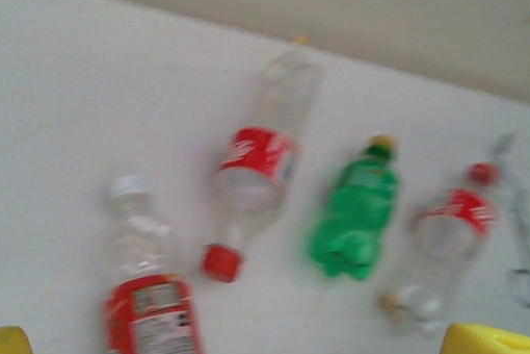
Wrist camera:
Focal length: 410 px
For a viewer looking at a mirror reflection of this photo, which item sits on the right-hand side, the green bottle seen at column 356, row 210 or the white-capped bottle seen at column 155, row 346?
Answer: The white-capped bottle
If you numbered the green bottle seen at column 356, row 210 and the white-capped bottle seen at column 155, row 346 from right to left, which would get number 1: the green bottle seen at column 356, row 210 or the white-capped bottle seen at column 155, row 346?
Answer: The green bottle
